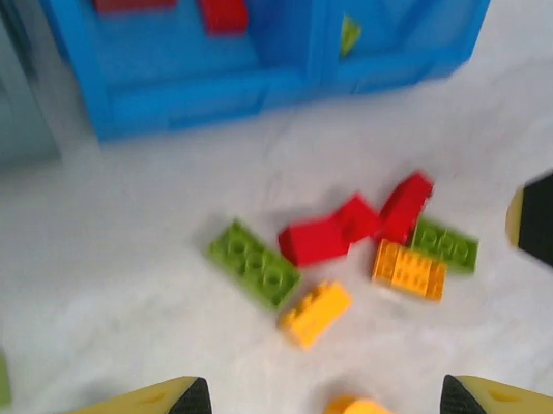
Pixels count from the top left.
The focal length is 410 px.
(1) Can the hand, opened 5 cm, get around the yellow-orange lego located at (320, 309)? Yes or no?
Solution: Yes
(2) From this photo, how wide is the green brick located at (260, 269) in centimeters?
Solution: 3.2
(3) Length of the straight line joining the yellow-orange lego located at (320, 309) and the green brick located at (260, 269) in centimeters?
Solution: 4.9
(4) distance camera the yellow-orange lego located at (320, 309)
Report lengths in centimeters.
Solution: 27.7
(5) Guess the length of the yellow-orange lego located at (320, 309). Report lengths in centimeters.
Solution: 4.9
